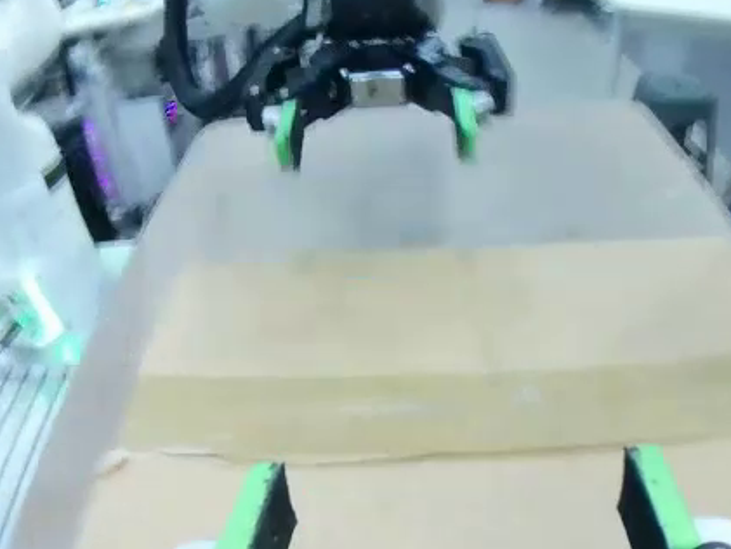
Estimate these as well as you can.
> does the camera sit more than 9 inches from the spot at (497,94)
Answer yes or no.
yes
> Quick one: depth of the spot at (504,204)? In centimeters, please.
59.8
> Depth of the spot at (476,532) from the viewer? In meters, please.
0.222
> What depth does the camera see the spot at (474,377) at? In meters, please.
0.289
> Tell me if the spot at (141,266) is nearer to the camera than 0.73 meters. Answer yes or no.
yes
